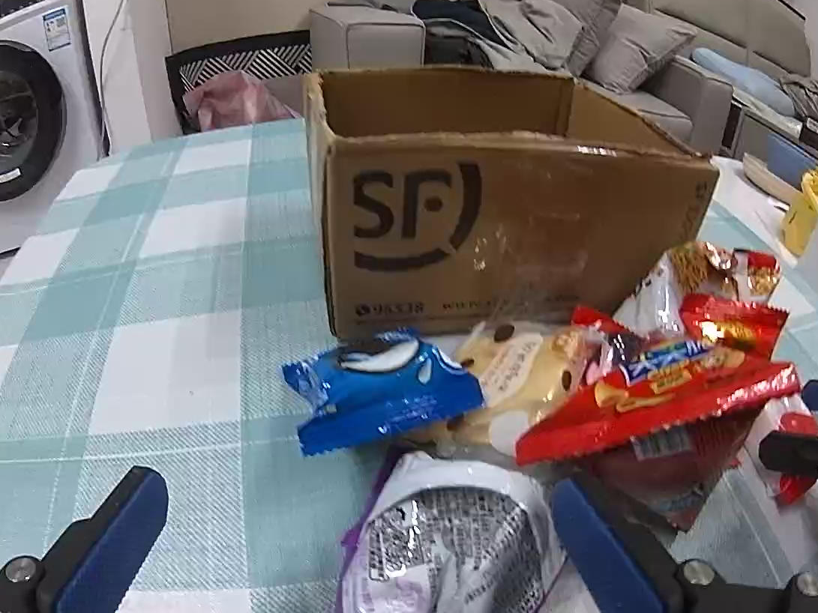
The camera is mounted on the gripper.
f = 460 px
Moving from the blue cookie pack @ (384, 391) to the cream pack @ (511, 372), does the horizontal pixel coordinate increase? yes
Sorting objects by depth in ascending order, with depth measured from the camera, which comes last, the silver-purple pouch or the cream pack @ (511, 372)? the cream pack
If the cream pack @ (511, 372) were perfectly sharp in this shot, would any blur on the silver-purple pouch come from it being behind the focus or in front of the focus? in front of the focus
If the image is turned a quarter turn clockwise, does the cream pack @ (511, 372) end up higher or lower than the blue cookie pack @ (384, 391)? lower
